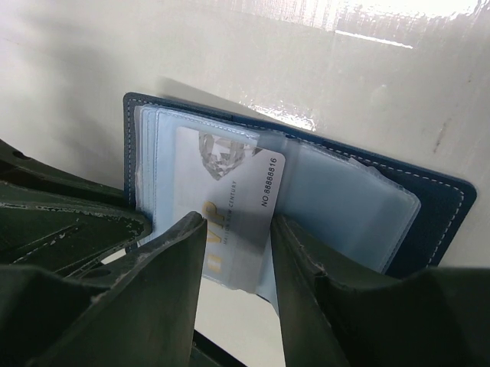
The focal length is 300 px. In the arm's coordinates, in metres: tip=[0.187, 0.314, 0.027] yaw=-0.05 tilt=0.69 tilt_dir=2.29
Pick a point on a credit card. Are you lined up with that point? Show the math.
Credit card: at (245, 184)
Spot straight below the gripper: (238, 218)
Gap right in the picture ≈ 0.004 m
Gap up in the picture ≈ 0.019 m
Picture right, in the arm's axes = (cos(yaw), sin(yaw)) = (cos(-0.05), sin(-0.05)) = (0.999, -0.050)
Picture up, in the arm's axes = (-sin(yaw), cos(yaw)) = (0.050, 0.999)
Move = gap right × picture right + gap up × picture up = 0.004 × (0.999, -0.050) + 0.019 × (0.050, 0.999) = (0.005, 0.019) m
Target = tip + move = (0.187, 0.314) + (0.005, 0.019) = (0.192, 0.333) m
Length of the move = √(0.005² + 0.019²) = 0.01965 m
Lined up (within 0.02 m)? 0.01965 < 0.02, so yes
